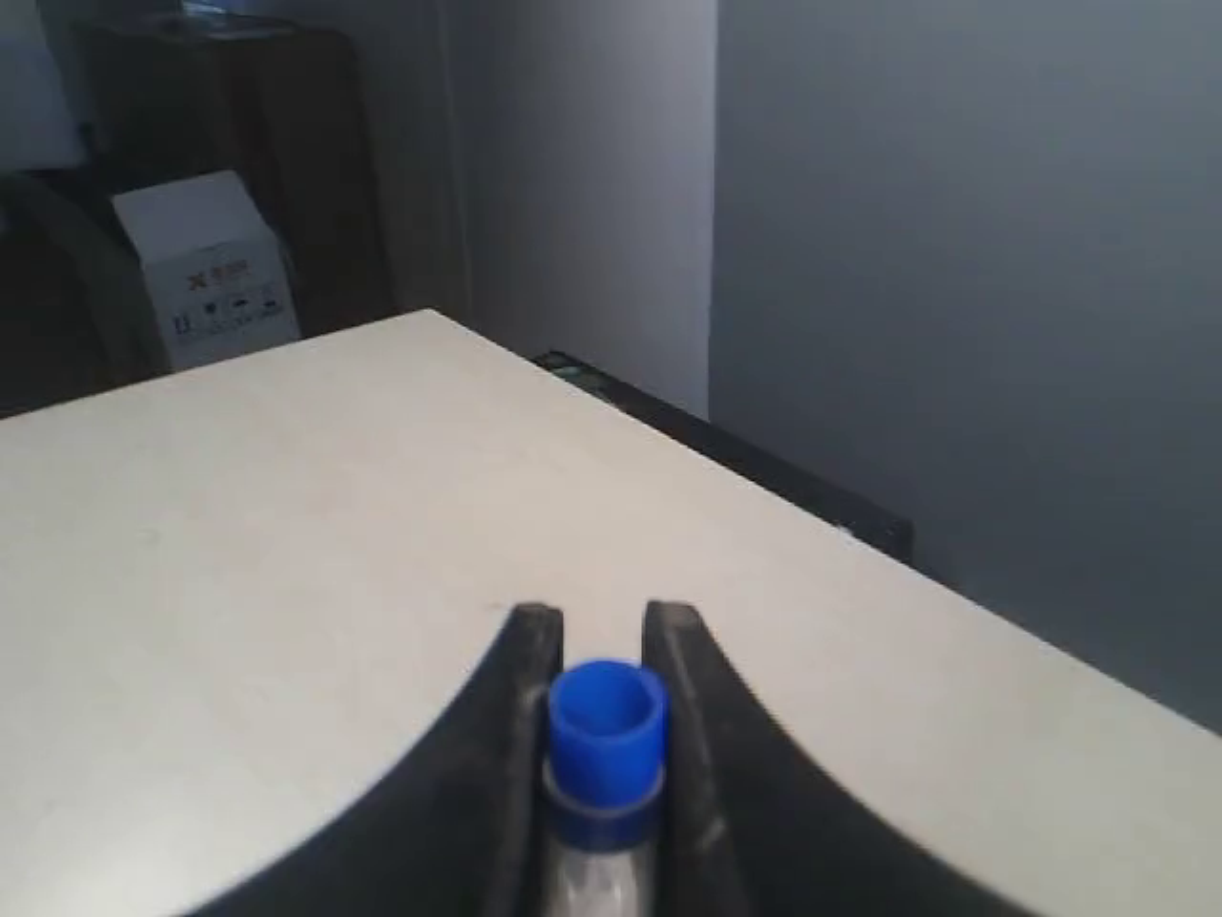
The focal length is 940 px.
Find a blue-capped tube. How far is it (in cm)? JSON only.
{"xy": [604, 768], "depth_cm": 9.1}
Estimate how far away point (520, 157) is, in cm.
133.0
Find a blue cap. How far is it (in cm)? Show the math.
Position in the image: (604, 705)
Edges: (608, 660), (608, 809)
Size in the image = 809 - 660 = 149 px
Actual size ≈ 1.5 cm
Depth = focal length * actual size / size in the image = 940 * 1.5 / 149 = 9.5 cm
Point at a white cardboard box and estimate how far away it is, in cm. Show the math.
Position in the image: (218, 304)
Edges: (144, 283), (279, 251)
Size in the image = sqrt((279 - 144)^2 + (283 - 251)^2) = 139 px
Actual size ≈ 20.8 cm
Depth = focal length * actual size / size in the image = 940 * 20.8 / 139 = 140.7 cm
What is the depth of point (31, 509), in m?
0.59
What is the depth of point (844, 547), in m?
0.54
